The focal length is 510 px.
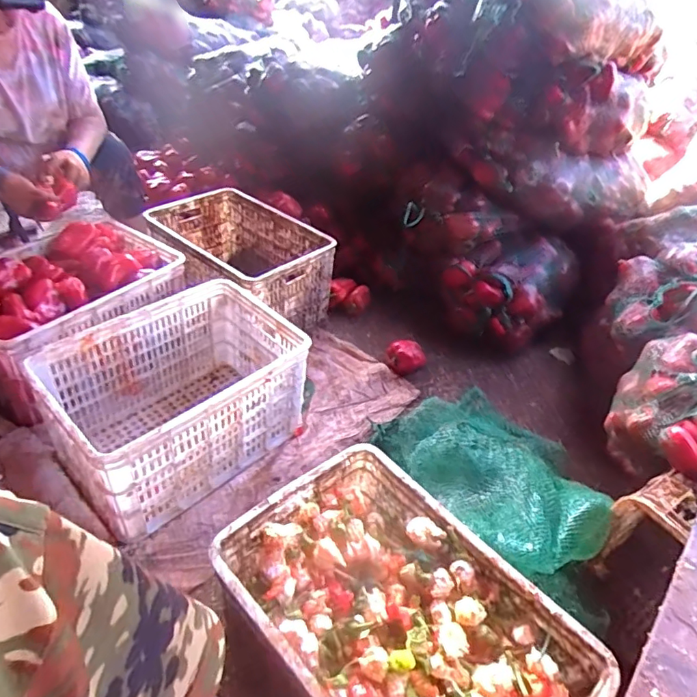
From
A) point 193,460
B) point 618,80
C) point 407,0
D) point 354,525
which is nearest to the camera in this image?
point 354,525

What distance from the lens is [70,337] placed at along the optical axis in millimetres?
1109

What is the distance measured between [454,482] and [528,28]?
1.179 m

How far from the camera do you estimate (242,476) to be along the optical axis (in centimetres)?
118.3

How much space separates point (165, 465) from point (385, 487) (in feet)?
1.406

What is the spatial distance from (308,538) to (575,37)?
4.282 ft

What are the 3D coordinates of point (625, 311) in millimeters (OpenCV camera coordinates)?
(617, -83, 1133)

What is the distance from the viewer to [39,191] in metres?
1.237

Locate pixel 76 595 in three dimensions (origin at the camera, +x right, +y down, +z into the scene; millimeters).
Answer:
(-129, 117, 241)

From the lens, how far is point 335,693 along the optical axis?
70.0cm

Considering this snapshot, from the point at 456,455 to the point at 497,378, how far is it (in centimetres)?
50.8

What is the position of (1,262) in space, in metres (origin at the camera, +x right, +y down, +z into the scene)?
(-0.911, -0.227, 1.337)

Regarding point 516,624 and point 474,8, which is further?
point 474,8

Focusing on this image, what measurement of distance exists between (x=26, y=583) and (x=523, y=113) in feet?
5.011

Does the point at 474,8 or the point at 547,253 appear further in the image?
the point at 547,253

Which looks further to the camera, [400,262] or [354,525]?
[400,262]

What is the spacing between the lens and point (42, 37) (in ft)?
4.235

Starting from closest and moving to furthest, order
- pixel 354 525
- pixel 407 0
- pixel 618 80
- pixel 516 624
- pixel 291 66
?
pixel 516 624 < pixel 354 525 < pixel 618 80 < pixel 407 0 < pixel 291 66

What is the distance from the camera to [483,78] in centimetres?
144.6

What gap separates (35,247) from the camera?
137.8 cm

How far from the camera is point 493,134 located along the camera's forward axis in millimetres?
1455

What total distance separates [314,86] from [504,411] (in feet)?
4.339

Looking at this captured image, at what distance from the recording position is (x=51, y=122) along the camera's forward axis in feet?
4.934
